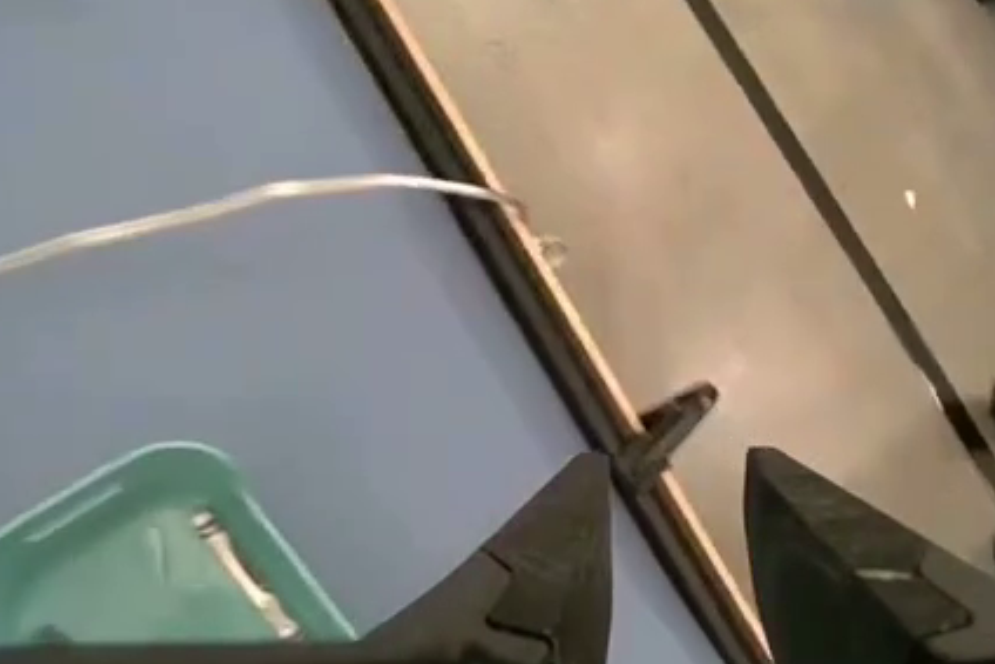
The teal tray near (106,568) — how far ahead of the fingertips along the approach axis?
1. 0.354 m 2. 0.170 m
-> 2
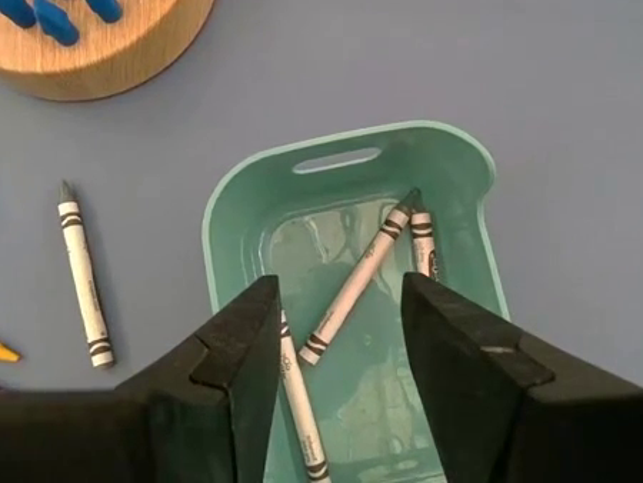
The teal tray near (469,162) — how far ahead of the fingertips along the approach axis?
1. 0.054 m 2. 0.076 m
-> 2
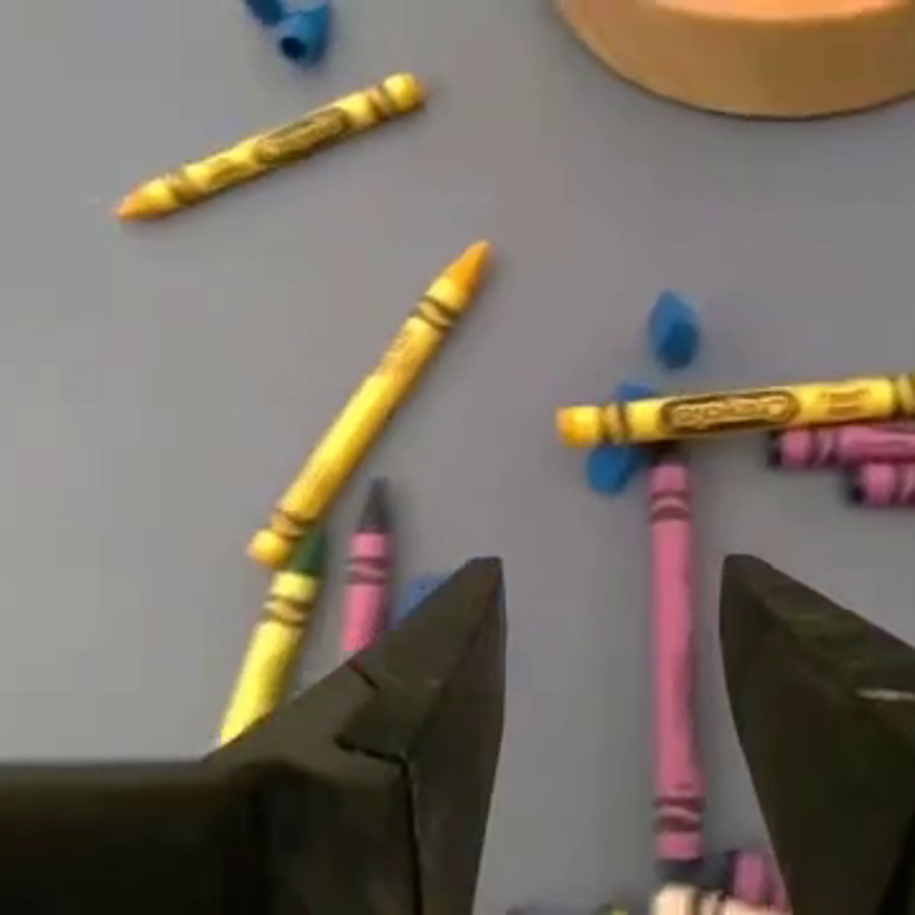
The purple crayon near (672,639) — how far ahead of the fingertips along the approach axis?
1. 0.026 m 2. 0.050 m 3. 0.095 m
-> 2
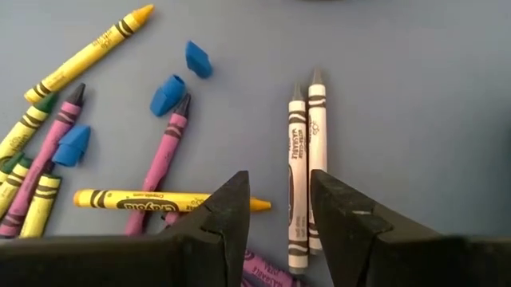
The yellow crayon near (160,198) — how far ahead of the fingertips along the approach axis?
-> 0.015 m.
